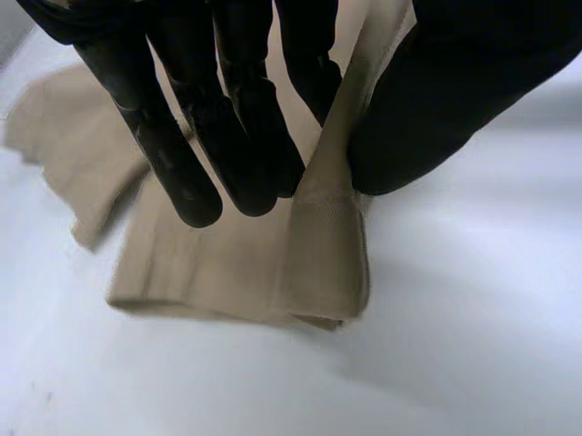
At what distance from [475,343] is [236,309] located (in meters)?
0.14

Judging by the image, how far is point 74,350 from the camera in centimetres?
28.9

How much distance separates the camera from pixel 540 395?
168 millimetres

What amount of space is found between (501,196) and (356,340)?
4.71 inches

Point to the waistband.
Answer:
(327,245)

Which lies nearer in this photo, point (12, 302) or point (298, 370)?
point (298, 370)

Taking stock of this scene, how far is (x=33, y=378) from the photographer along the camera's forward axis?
291 millimetres

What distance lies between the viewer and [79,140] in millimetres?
409

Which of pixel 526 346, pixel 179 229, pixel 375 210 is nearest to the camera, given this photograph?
pixel 526 346

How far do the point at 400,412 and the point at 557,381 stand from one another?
0.247ft

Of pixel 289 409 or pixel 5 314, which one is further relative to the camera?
pixel 5 314

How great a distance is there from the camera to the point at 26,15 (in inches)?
27.49

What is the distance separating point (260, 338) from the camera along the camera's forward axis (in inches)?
9.10

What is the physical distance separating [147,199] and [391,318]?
0.754ft

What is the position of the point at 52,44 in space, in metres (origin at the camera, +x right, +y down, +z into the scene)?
(-0.407, -0.301, 0.601)

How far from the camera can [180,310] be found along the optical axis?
0.868 feet

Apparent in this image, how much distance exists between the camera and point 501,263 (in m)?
0.20

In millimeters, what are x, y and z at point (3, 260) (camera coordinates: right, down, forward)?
(-307, 42, 376)
